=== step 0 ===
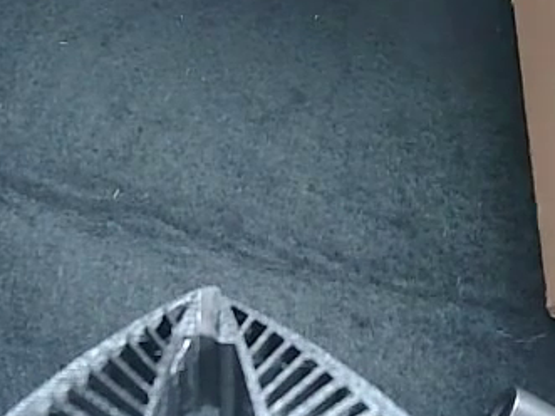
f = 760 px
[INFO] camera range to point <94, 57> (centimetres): 21.0
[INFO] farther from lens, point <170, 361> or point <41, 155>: point <41, 155>
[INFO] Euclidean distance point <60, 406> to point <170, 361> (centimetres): 1.8
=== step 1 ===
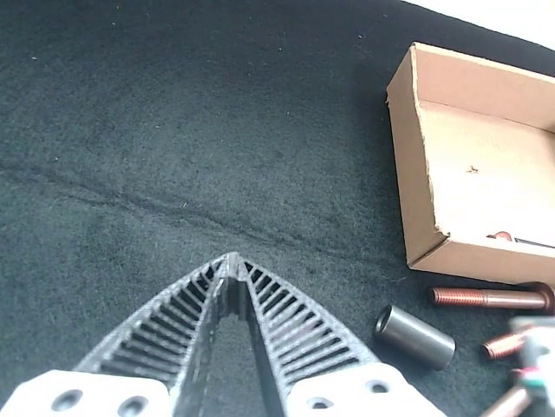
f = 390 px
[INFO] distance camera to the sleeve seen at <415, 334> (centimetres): 16.6
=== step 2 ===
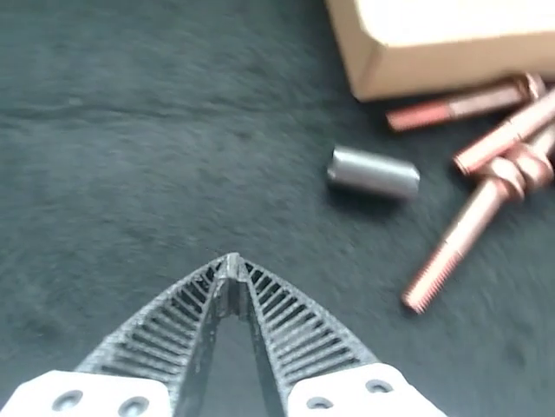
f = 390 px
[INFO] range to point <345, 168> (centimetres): 15.0
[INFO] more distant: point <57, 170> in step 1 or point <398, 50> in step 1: point <398, 50> in step 1
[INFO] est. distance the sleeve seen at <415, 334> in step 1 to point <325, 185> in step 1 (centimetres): 8.8
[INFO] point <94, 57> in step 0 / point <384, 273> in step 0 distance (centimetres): 9.9
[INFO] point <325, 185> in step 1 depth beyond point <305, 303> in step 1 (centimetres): 11.6
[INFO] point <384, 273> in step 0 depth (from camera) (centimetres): 19.7
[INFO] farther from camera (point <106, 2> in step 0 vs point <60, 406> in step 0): point <106, 2> in step 0
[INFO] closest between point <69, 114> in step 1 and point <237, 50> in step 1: point <69, 114> in step 1
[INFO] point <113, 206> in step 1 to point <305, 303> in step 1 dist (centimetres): 11.6
